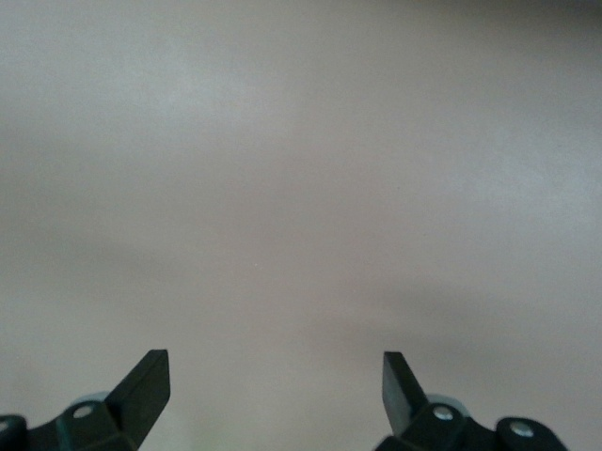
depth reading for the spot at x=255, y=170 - 55.2 cm
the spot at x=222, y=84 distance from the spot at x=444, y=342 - 52.5 cm
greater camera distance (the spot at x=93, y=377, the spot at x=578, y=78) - the spot at x=93, y=377
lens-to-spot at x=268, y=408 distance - 60.4 cm
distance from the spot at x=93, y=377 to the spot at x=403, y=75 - 69.3 cm
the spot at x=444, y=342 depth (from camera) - 57.5 cm
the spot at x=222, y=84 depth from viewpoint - 53.7 cm
